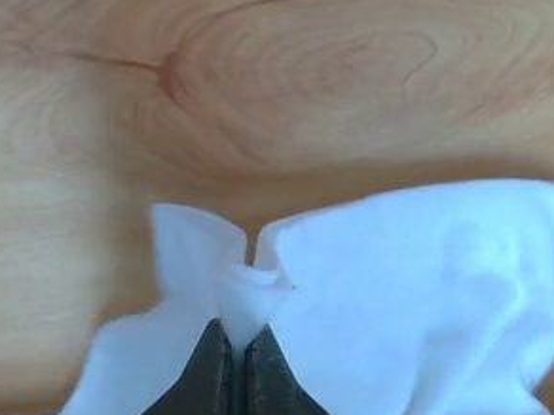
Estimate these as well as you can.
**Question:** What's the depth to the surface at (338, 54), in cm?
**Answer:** Roughly 17.2 centimetres from the viewpoint.

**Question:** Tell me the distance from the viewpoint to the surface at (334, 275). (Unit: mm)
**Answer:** Maybe 184 millimetres.

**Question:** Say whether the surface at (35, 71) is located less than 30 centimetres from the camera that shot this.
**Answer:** Yep.

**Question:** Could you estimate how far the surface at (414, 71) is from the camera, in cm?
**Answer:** Roughly 17.5 centimetres from the viewpoint.

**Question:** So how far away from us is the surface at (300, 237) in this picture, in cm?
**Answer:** Close to 17.9 centimetres.

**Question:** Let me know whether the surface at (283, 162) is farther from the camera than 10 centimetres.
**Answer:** Yep.

